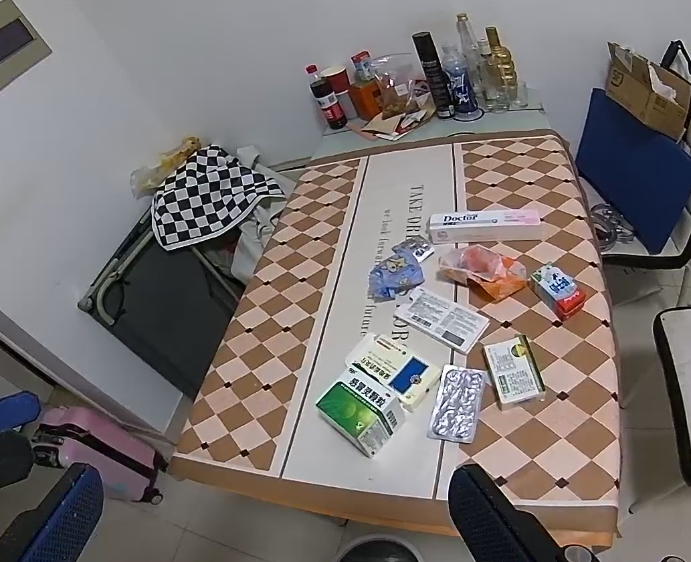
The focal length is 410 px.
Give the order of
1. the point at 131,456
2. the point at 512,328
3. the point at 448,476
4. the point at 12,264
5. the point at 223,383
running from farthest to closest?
the point at 131,456 → the point at 12,264 → the point at 223,383 → the point at 512,328 → the point at 448,476

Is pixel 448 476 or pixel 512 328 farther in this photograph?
pixel 512 328

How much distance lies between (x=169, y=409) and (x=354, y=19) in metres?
1.76

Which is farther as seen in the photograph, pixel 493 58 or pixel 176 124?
pixel 176 124

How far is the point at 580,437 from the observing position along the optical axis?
19.70 inches

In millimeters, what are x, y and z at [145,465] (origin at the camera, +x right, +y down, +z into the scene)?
(-827, 762, 1463)

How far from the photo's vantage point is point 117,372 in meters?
1.44

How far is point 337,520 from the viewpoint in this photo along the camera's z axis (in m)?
1.22

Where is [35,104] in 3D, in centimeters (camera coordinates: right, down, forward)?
(-106.1, -70.5, 109.2)

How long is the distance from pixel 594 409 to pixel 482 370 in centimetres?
19.6

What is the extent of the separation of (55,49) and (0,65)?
253 mm

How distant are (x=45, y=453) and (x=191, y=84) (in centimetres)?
156.5

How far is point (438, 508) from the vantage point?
1.652 feet

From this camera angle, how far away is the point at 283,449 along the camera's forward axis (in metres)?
0.64

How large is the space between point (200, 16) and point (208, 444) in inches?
55.84

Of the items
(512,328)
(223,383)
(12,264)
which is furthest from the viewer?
(12,264)

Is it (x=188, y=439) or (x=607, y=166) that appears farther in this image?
(x=607, y=166)

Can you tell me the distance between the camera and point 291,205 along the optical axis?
1.15 meters

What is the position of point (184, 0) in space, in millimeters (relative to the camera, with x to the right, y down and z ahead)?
(-514, -1052, 1172)

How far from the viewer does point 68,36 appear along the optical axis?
1168 mm

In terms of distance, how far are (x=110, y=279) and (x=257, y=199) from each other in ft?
2.10

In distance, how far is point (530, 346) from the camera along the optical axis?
62.9 centimetres

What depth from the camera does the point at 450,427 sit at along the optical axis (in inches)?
22.75
